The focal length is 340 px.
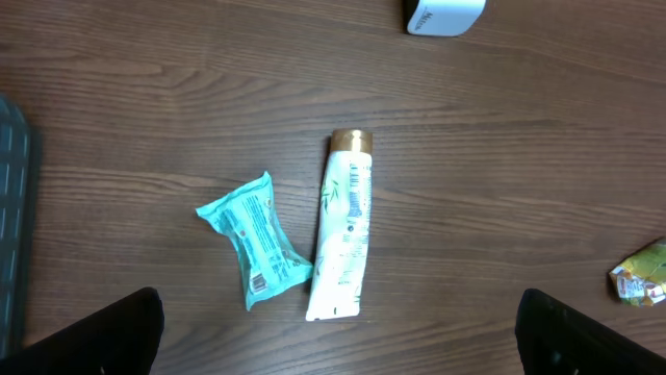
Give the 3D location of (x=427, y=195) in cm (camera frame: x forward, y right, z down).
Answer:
(43.5, 12.0, 0.9)

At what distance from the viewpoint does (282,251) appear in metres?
0.358

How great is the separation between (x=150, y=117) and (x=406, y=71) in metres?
0.317

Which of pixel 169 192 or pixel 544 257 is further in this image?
pixel 544 257

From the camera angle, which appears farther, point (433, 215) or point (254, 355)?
point (433, 215)

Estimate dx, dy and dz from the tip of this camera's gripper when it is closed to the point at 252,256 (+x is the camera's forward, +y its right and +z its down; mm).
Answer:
(255, -84, 37)

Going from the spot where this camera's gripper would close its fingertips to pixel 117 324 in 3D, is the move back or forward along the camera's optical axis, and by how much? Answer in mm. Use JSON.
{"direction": "back", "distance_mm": 20}

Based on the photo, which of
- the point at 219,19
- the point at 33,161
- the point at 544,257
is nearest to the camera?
the point at 33,161

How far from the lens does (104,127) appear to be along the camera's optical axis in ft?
1.181

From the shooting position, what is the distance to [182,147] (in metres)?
0.376

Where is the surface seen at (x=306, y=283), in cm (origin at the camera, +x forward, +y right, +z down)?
(39.1, -3.2, 11.0)

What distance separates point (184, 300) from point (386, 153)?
0.288 meters

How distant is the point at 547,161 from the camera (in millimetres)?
481

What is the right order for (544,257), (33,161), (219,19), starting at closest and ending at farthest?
1. (33,161)
2. (219,19)
3. (544,257)

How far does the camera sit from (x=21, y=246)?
1.047 ft

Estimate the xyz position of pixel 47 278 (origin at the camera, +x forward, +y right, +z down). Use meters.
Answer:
(0.336, -0.288, 0.091)

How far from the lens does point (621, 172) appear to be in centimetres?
50.9

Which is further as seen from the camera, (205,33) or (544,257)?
(544,257)

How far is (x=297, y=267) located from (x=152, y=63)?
280 millimetres

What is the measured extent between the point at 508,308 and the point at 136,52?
1.815 ft

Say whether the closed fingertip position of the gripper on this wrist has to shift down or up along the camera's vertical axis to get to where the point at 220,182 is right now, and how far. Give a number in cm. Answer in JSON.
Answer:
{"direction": "up", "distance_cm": 4.0}

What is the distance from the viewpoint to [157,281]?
0.358 m

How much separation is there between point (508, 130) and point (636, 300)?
28.7cm

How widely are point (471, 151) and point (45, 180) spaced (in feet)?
1.631

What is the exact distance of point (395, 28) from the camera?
1.469 ft

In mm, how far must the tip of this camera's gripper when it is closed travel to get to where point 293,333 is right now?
319

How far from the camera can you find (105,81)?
365 mm
